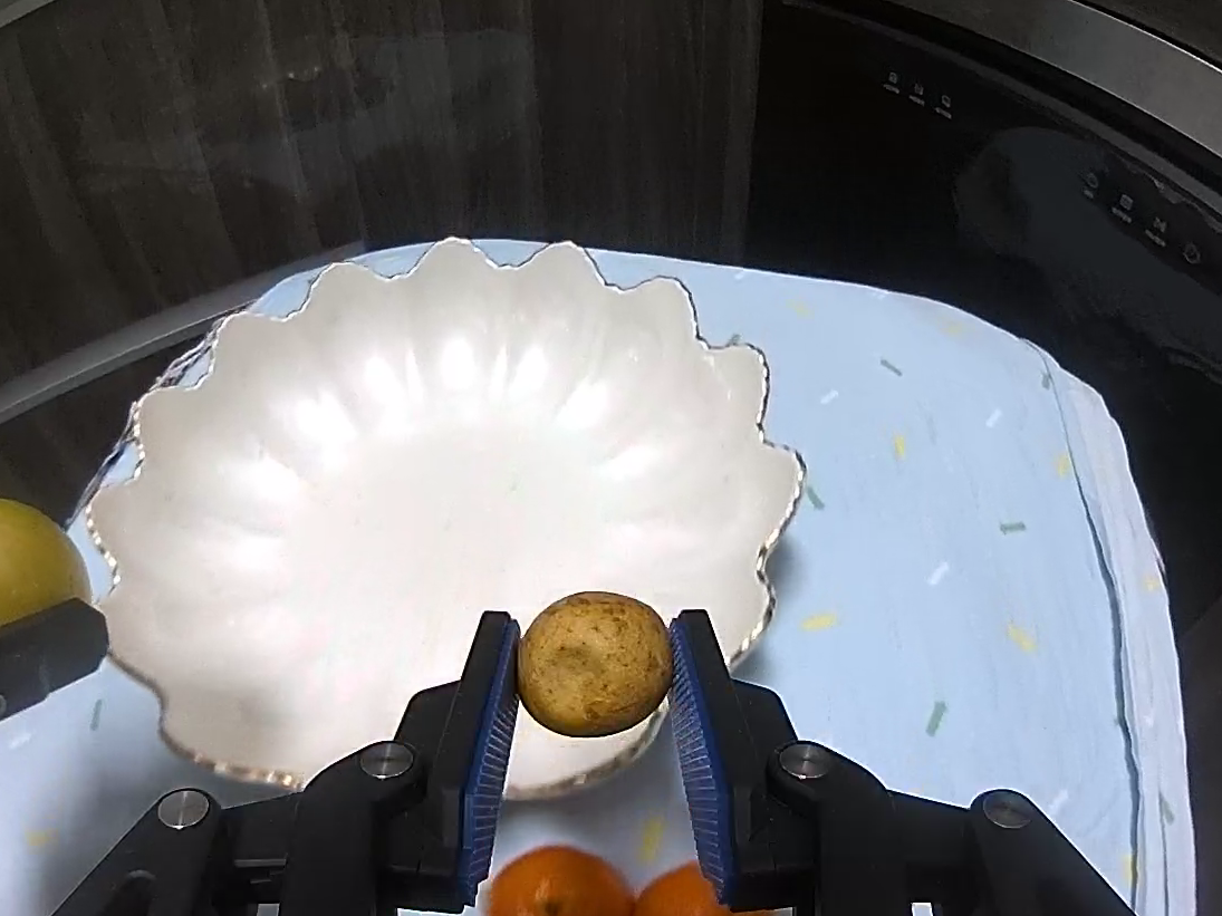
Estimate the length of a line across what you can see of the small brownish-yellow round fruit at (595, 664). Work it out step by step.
True span ≈ 2.4 cm
Edge pixels: (595, 591), (595, 738)
Apparent span = 738 − 591 = 147 px
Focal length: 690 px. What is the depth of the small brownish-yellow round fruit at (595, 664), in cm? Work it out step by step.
Depth = focal length × true span / apparent span = 690 × 2.4 / 147 = 11.3 cm
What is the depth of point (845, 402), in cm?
34.9
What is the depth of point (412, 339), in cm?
34.7
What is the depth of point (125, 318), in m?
0.516
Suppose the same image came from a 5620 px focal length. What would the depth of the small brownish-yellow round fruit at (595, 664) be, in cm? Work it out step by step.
Depth = focal length × true span / apparent span = 5620 × 2.4 / 147 = 91.8 cm
